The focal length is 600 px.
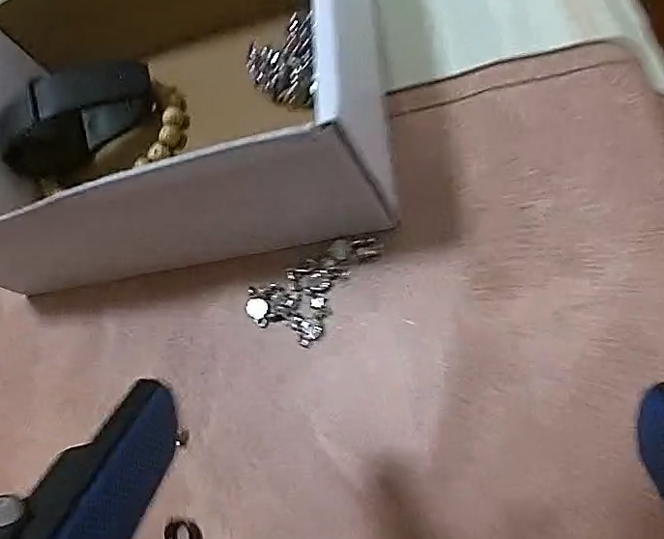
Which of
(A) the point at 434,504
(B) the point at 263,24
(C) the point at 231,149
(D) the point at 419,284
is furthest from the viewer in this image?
(B) the point at 263,24

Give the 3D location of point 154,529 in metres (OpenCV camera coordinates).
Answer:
(-0.068, 0.098, 0.202)

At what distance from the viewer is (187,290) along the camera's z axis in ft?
0.743

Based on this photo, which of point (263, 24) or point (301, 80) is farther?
point (263, 24)

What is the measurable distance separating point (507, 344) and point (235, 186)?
0.096 metres

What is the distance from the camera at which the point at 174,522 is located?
0.198m

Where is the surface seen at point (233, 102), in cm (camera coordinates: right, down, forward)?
(-4.3, -7.0, 24.6)

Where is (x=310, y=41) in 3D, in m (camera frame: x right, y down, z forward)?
(-0.010, -0.094, 0.234)

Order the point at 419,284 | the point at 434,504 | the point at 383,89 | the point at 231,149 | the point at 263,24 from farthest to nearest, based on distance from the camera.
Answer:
the point at 263,24
the point at 383,89
the point at 419,284
the point at 434,504
the point at 231,149

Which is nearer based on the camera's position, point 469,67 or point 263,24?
point 469,67

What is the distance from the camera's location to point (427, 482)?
0.177 m

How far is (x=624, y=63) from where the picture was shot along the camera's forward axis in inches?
7.65

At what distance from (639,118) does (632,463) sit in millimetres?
119

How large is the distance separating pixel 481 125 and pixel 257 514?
0.520ft

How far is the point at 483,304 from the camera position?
18.7 centimetres

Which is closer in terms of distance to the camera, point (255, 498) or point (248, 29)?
point (255, 498)

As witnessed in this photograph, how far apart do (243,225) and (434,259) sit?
6.4 cm

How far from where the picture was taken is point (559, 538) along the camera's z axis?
6.22 inches

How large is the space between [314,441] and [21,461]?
142 mm

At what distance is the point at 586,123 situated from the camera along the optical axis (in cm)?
19.3

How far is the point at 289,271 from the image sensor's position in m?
0.214

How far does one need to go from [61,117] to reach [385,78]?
0.446 feet

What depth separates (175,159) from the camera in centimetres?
15.4
